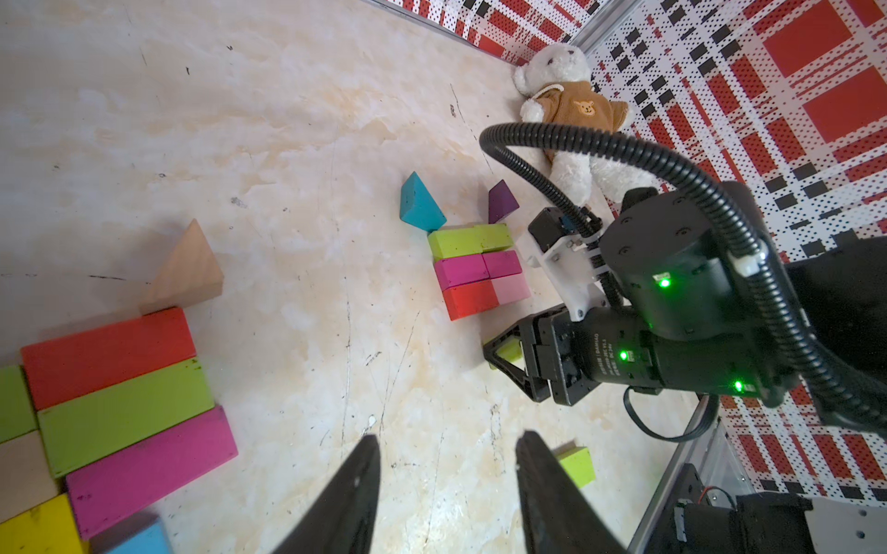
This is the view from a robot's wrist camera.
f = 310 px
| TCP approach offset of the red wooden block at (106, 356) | 6 cm |
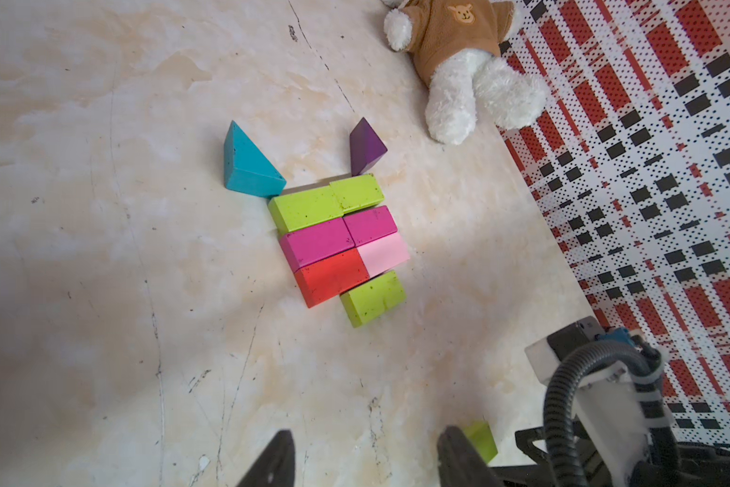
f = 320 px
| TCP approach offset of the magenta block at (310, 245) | 18 cm |
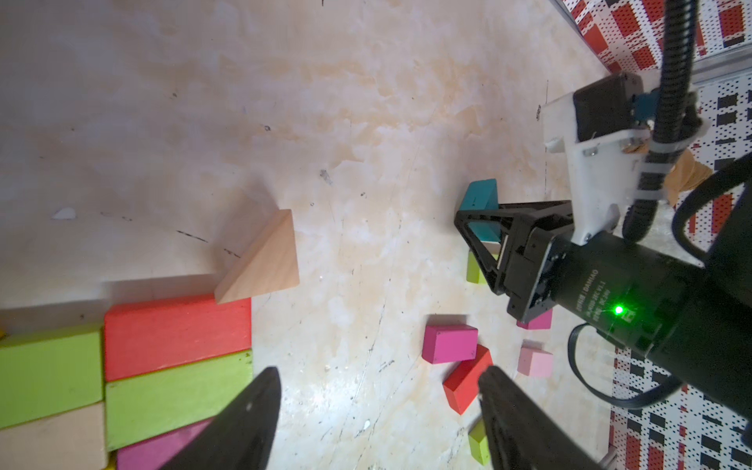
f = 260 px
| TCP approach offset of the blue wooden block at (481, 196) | 18 cm |
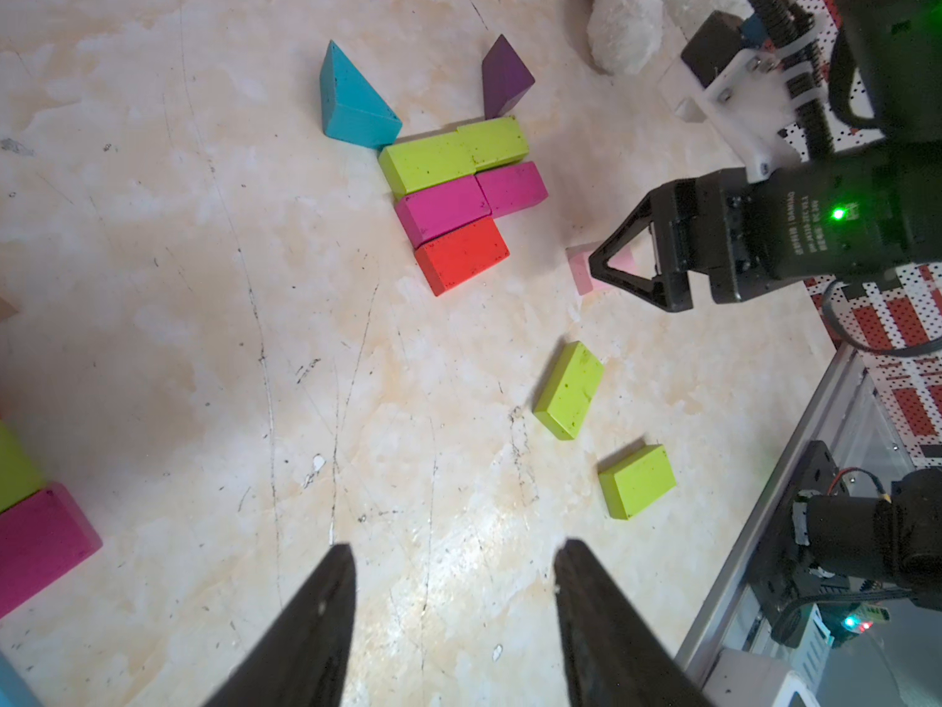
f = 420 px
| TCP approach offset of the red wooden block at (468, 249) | 20 cm |
